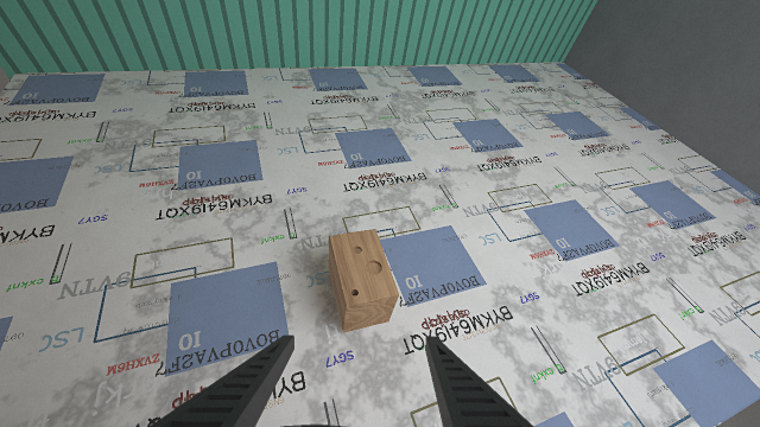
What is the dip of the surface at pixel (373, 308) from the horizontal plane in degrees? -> 90°
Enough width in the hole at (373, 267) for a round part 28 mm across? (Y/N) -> N
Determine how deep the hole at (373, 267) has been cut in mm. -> 4 mm
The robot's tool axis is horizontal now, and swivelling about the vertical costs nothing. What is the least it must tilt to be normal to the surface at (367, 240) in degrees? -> 90°
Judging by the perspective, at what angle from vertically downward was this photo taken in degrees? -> 42°
